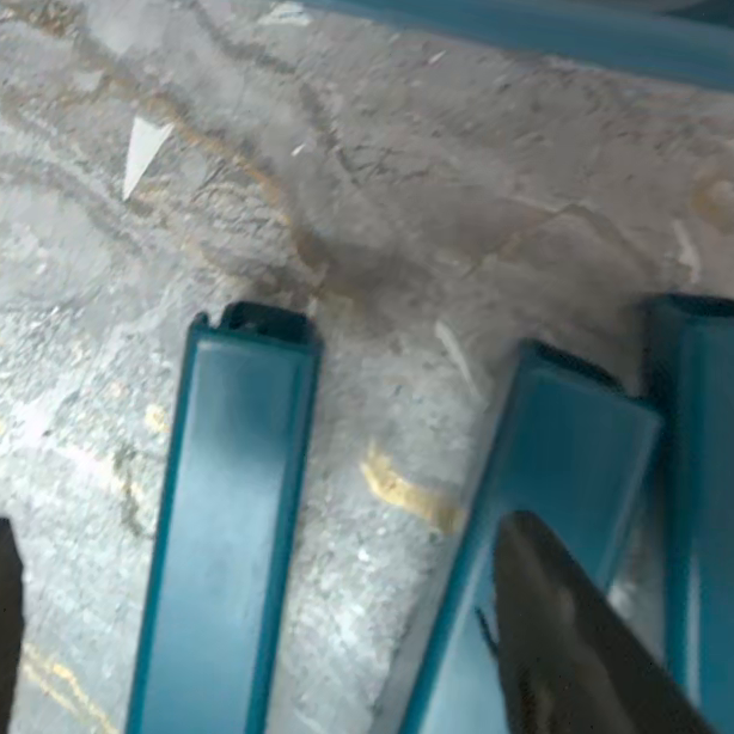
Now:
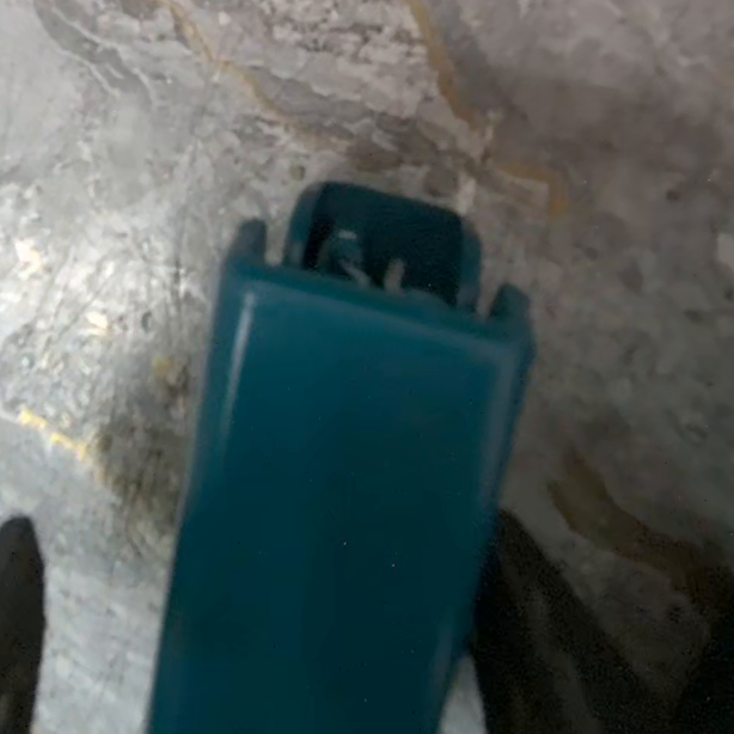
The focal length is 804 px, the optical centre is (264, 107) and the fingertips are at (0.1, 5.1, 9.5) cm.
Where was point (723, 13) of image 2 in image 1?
[428, 212]
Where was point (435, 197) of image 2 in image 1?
[297, 308]
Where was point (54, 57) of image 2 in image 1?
[95, 238]
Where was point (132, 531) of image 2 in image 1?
[132, 519]
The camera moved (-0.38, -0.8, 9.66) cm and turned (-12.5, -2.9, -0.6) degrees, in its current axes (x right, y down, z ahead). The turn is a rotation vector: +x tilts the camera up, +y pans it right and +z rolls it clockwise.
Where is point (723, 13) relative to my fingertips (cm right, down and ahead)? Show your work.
Match in image 1: (428, 212)
Lens distortion: small
With the camera's turn undone = (428, 212) rotated by (12.5, 2.9, 0.6) degrees = (470, 38)
Parallax in x = 470 - 723 = -253 px
Pixels from centre = 470 - 264 = 206 px
Depth = (focal length × move right - pixels from centre × move ahead) / parallax = (804 × (-0.38) - 206 × 9.66) / (-253) = (-305.52 - 1989.96) / (-253) = -2295.48 / (-253) = 9.1 cm
Right of the camera = (x - centre x) × depth / focal length = (723 - 264) × 9.1 / 804 = 5.2 cm
Down from the camera = (y - centre y) × depth / focal length = (13 - 107) × 9.1 / 804 = -1.1 cm
From the fingertips = (right, down, depth) - fingertips = (5.2, -1.1, 9.1) - (0.1, 5.1, 9.5) = (5.1, -6.2, -0.4) cm
If I closed now, would that point be between the fingertips? no
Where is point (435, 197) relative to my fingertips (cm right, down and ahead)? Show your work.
Match in image 1: (297, 308)
Lens distortion: small
With the camera's turn undone = (297, 308) rotated by (12.5, 2.9, 0.6) degrees = (335, 129)
Parallax in x = 335 - 435 = -100 px
Pixels from centre = 335 - 264 = 71 px
Depth = (focal length × move right - pixels from centre × move ahead) / parallax = (804 × (-0.38) - 71 × 9.66) / (-100) = (-305.52 - 685.86) / (-100) = -991.38 / (-100) = 9.9 cm
Right of the camera = (x - centre x) × depth / focal length = (435 - 264) × 9.9 / 804 = 2.1 cm
Down from the camera = (y - centre y) × depth / focal length = (197 - 107) × 9.9 / 804 = 1.1 cm
From the fingertips = (right, down, depth) - fingertips = (2.1, 1.1, 9.9) - (0.1, 5.1, 9.5) = (2.0, -4.0, 0.4) cm
If I closed now, would that point be between the fingertips? no
